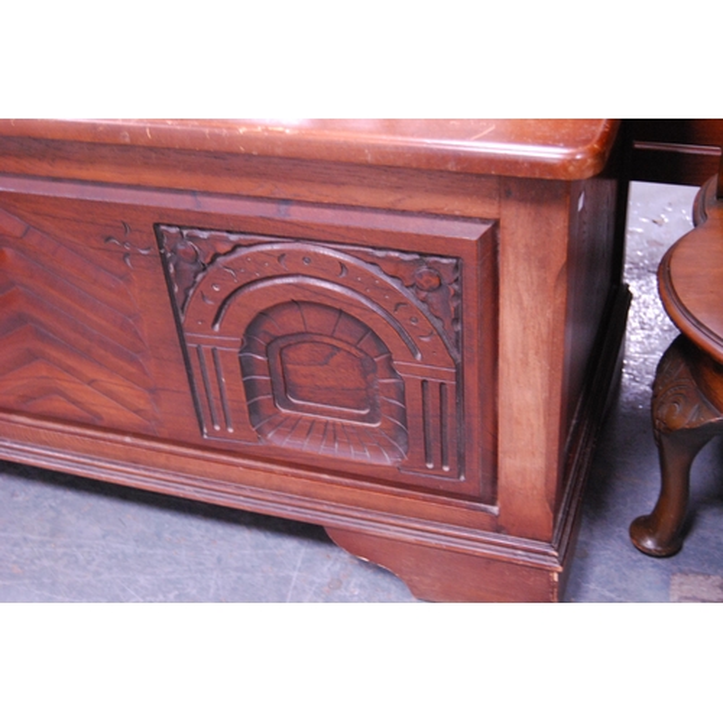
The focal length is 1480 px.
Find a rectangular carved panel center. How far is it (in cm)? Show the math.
Location: (324, 350)
Opposite edges: (168, 275), (463, 417)
Span in pixels = sqrt((463 - 168)**2 + (417 - 275)**2) = 327 px
Physical span ~ 35.0 cm
Distance = focal length * physical span / span in pixels = 1480 * 35.0 / 327 = 158.4 cm
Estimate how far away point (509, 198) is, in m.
1.40
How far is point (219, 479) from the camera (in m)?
1.75
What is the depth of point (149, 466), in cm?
178.7
